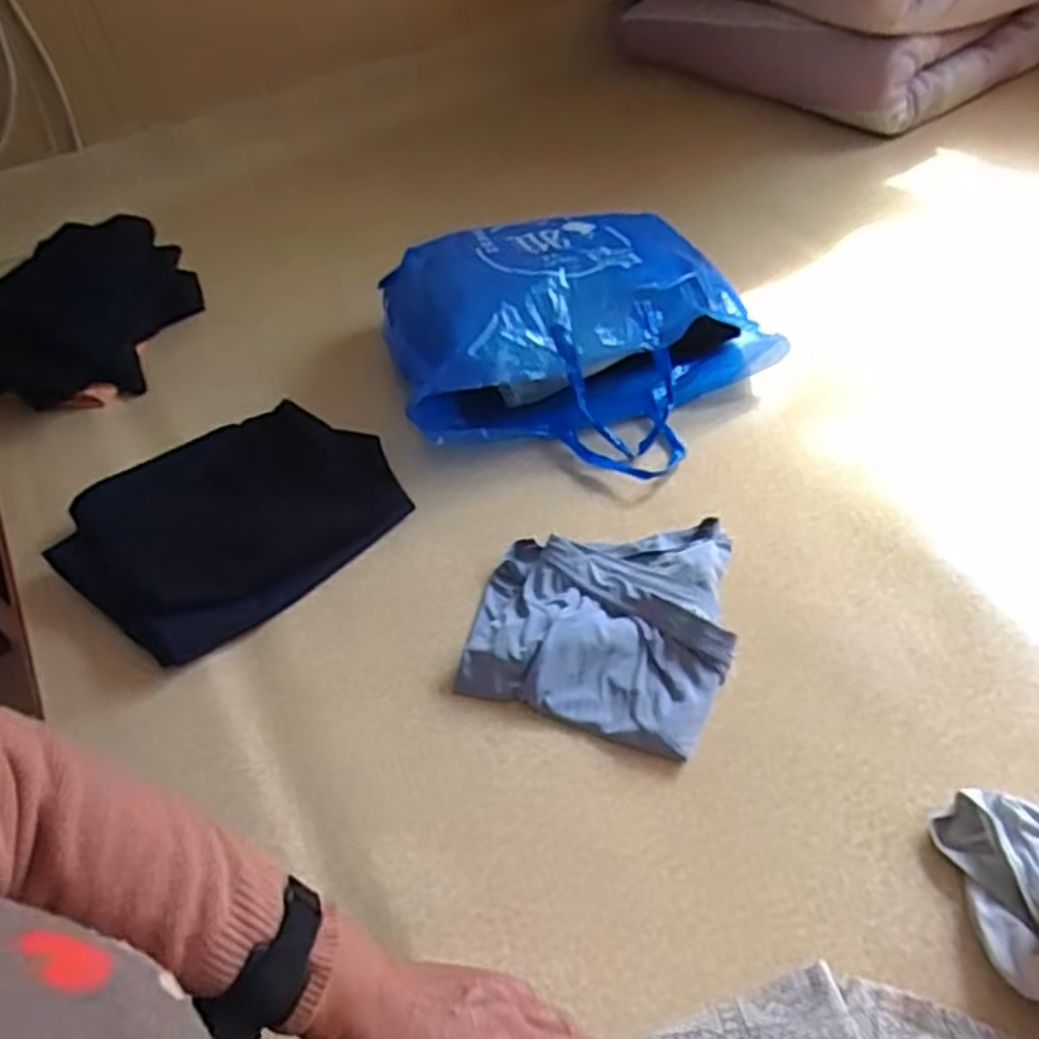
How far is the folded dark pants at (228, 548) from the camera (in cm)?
86.7
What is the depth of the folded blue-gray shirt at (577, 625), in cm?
74.9
